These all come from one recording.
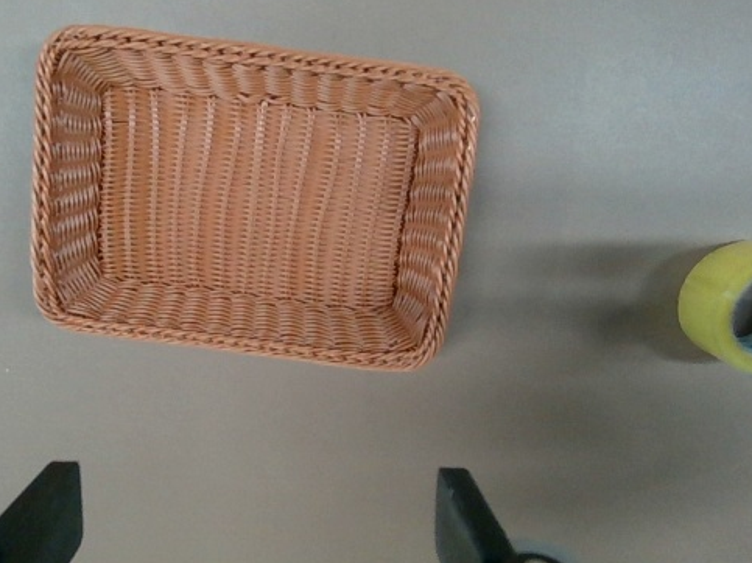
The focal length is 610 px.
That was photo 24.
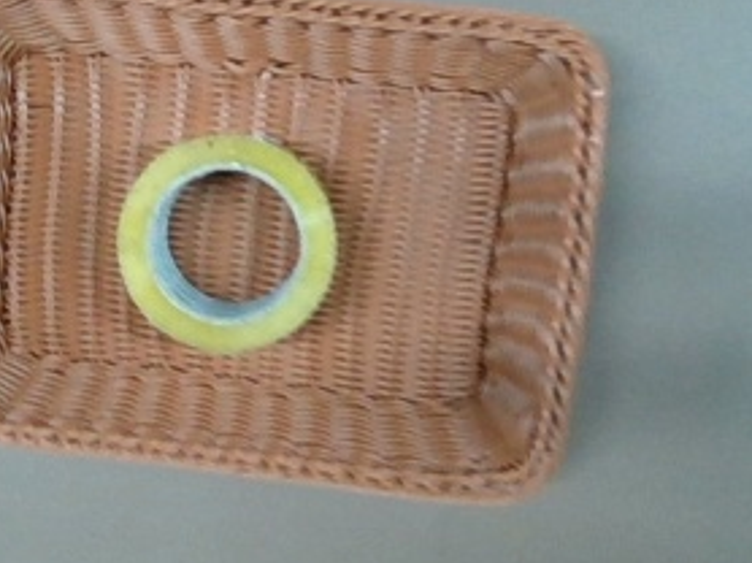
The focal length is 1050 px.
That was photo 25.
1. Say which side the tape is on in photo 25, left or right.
left
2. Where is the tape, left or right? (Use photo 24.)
right
